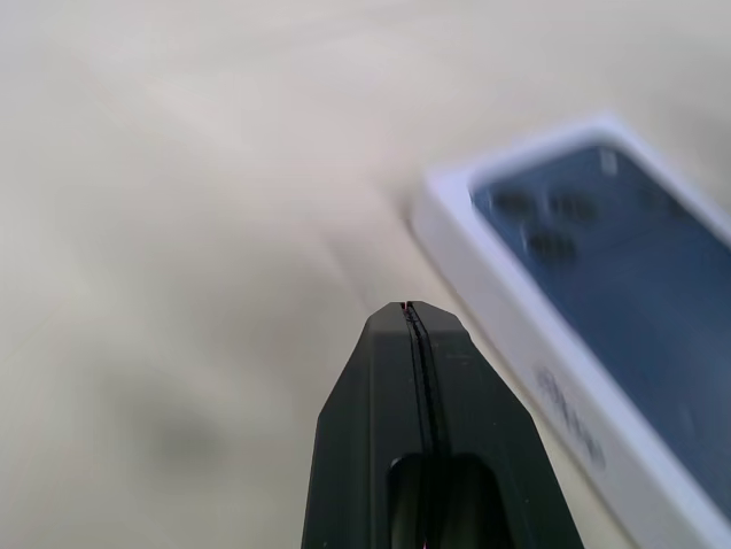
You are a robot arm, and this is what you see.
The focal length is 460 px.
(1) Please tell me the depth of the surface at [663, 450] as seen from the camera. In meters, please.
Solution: Approximately 0.101 meters
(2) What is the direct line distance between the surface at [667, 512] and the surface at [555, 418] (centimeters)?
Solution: Approximately 3.0 centimeters
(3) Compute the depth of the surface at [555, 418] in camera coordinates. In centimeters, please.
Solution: Approximately 11.9 centimeters
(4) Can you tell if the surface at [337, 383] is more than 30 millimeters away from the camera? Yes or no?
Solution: Yes
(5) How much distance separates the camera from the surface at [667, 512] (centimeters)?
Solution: Approximately 9.9 centimeters
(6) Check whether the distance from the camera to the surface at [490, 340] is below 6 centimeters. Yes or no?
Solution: No
